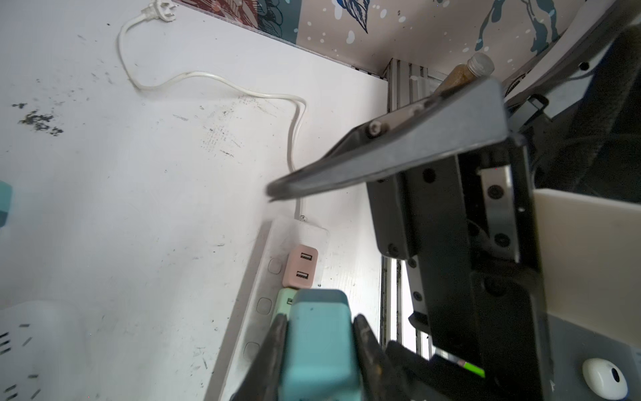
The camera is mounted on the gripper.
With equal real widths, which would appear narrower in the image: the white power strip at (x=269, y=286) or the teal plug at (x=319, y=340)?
the white power strip
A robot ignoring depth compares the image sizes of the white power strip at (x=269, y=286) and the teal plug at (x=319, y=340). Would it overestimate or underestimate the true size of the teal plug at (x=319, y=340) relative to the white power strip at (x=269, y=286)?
overestimate
